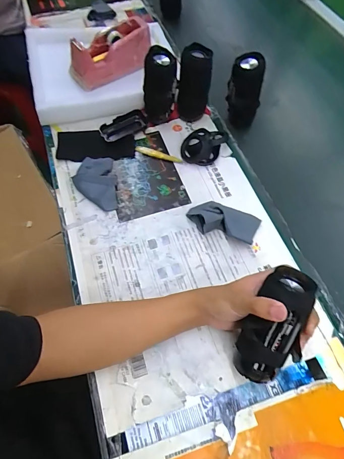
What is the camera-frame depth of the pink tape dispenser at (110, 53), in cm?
72.2
